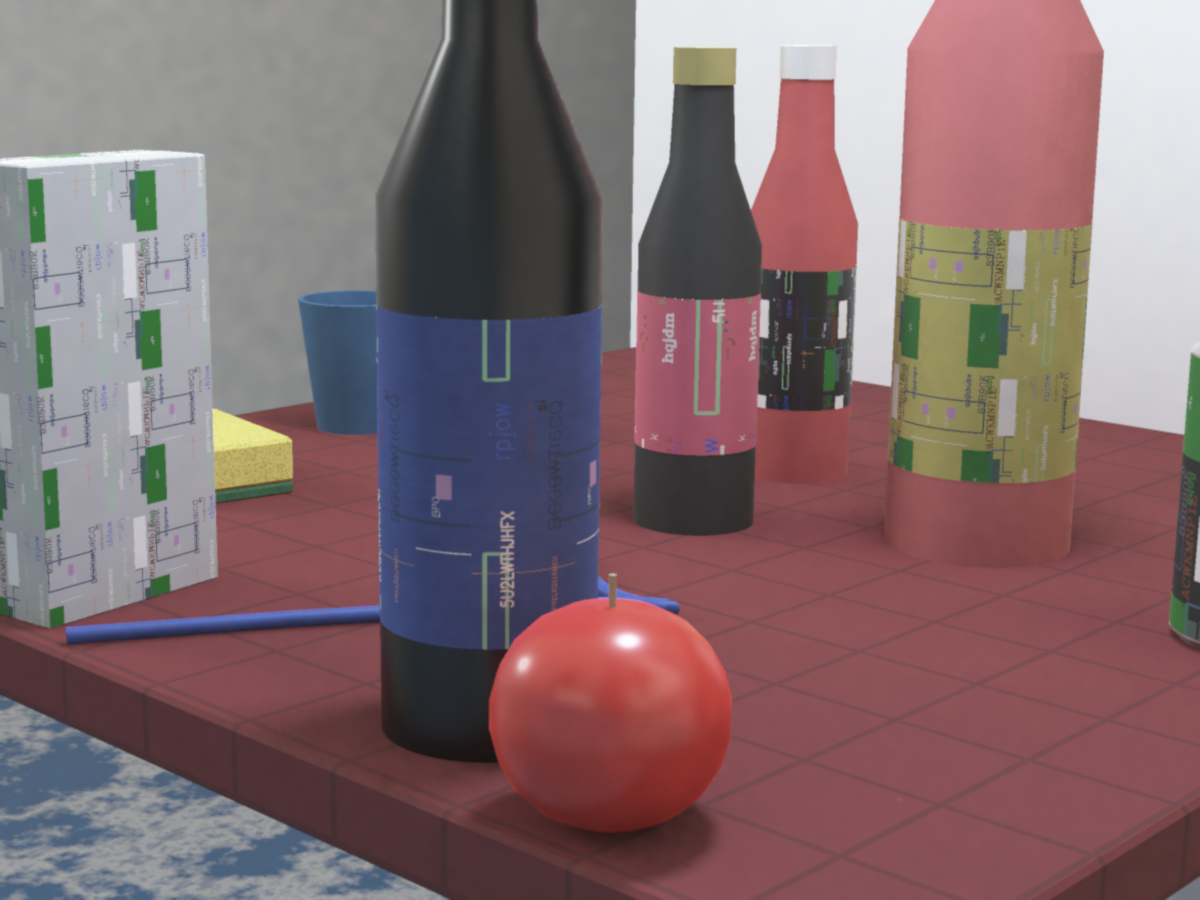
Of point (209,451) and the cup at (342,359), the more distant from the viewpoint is the cup at (342,359).
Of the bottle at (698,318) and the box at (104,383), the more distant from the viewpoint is the bottle.
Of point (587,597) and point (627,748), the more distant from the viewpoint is point (587,597).
